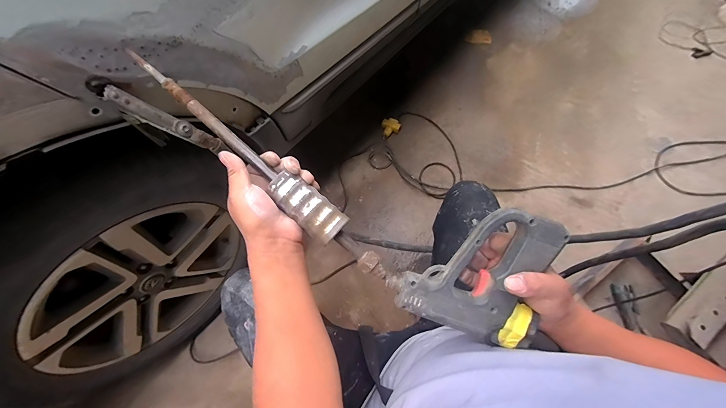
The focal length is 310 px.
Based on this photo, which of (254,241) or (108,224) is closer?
(254,241)

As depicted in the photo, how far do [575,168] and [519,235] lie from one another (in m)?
1.15

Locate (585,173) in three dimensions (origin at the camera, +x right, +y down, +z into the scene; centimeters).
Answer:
(89.7, -12.1, 124.3)

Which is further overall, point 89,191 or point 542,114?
point 542,114

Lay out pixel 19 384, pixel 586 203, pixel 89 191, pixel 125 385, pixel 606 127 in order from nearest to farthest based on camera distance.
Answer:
pixel 89 191 < pixel 19 384 < pixel 125 385 < pixel 586 203 < pixel 606 127

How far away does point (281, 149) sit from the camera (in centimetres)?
82.3

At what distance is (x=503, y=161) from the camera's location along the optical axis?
1304 mm

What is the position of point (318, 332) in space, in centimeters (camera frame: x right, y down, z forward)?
(-5.5, 15.9, 38.0)

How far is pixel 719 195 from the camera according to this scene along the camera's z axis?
109.7cm

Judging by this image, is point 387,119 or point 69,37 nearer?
point 69,37

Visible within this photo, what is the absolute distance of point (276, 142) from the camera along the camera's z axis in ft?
2.66

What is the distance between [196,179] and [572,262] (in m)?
1.18

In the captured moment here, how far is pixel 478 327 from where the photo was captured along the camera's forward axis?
366 millimetres

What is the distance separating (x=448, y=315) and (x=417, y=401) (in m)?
0.10

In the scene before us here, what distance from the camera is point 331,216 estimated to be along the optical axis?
37.3 centimetres

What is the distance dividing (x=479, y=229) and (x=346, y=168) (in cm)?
98.1

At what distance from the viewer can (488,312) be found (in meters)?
0.36

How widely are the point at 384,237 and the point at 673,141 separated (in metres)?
1.33

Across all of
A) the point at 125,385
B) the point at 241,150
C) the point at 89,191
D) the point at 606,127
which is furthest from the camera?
the point at 606,127

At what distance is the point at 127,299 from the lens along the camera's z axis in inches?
27.23

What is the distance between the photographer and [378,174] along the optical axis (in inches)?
49.78

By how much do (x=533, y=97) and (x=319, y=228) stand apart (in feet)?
4.93

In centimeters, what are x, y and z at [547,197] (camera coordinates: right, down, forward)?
(71.4, -2.5, 119.0)
